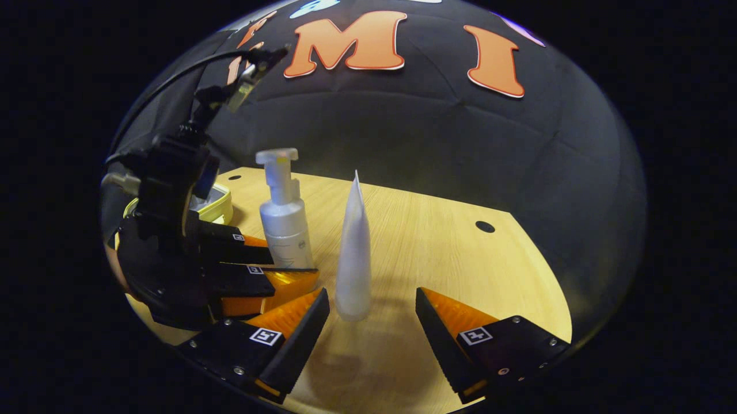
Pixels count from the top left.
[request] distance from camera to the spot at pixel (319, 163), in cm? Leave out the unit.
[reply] 56.8
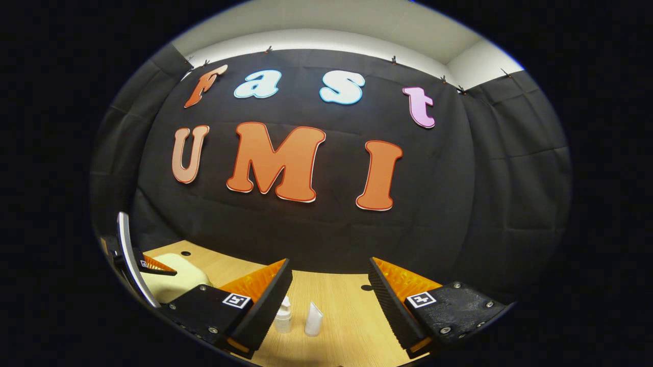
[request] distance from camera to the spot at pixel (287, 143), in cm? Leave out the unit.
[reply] 58.3
